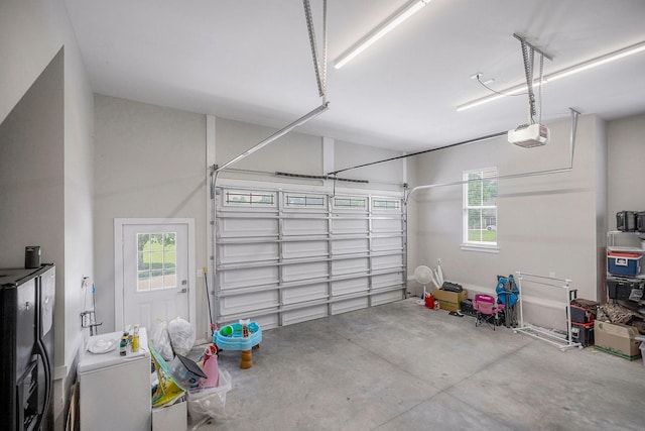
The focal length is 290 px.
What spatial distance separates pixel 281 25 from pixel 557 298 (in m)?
6.03

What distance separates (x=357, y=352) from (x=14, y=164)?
427 centimetres

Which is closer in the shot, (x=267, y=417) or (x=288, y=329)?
(x=267, y=417)

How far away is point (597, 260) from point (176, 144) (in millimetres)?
6979

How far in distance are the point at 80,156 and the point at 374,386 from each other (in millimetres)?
4031

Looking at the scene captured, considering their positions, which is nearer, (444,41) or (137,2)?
(137,2)

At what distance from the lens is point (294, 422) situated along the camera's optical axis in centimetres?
287

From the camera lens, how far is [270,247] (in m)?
5.35

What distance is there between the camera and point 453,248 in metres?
6.86

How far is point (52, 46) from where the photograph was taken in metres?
1.97

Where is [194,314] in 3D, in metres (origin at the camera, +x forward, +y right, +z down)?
(4.57, -2.01, 1.54)

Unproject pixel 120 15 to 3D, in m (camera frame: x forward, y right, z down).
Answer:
(2.47, -1.71, -1.69)

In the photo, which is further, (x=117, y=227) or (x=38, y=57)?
(x=117, y=227)

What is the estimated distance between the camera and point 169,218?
14.5 ft

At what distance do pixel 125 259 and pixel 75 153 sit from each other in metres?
1.96

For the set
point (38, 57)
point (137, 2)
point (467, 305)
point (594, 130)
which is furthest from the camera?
point (467, 305)

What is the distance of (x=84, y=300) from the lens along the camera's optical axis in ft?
10.1

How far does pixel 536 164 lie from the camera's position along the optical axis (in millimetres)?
5438

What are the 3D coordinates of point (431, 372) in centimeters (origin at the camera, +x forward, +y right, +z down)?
(377, 141, 203)

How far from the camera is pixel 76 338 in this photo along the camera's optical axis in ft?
8.66

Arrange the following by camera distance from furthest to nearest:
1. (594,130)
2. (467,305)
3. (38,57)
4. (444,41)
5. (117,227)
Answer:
(467,305) → (594,130) → (117,227) → (444,41) → (38,57)

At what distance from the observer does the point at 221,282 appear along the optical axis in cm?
484

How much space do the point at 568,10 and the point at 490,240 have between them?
4.78m
